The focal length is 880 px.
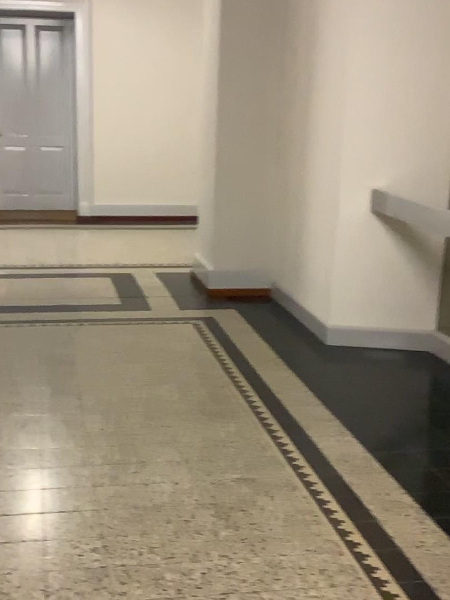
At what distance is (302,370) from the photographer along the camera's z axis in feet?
16.2

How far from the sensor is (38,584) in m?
2.66

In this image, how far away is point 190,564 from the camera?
284cm

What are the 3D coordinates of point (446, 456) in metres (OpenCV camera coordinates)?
(0.94, 0.67, 3.79)

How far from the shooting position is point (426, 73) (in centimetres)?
507

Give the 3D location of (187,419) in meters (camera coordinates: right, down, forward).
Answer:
(-0.18, 0.56, 4.11)

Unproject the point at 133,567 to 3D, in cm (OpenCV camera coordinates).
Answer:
(-29, 86, 279)

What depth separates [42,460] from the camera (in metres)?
3.56

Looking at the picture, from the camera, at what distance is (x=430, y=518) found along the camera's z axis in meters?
3.21

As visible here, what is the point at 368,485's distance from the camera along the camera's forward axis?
3.46m

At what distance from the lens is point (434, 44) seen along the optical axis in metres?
5.01

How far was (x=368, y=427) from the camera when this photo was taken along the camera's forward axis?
4097mm
